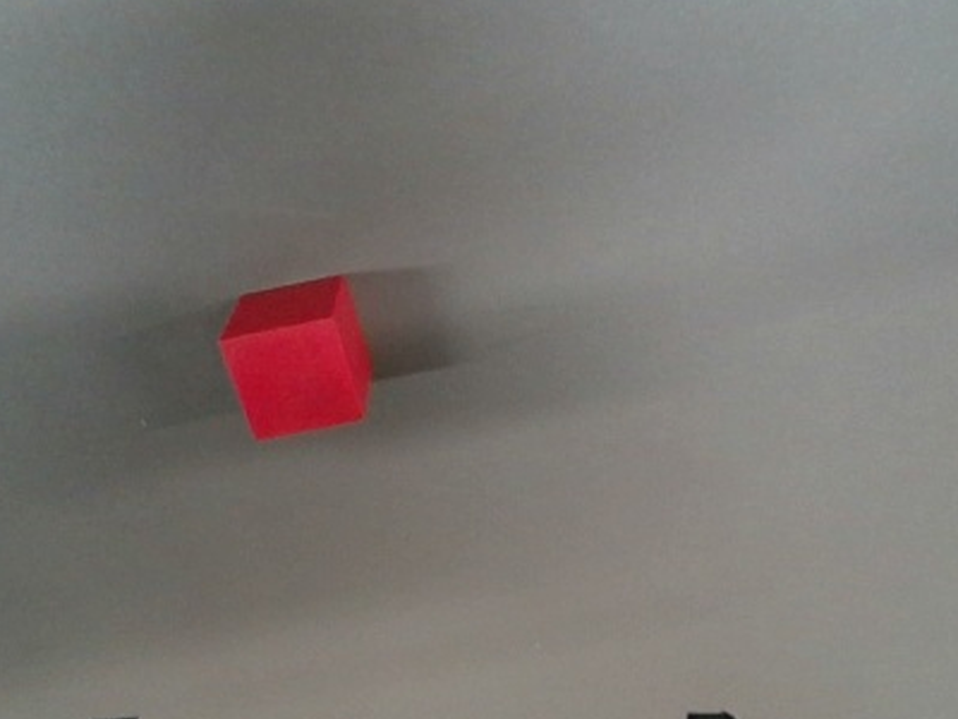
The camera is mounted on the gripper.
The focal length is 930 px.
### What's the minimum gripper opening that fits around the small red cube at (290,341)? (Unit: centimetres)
Around 4.1 cm across.

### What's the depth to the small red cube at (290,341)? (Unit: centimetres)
It's 26.5 cm away.

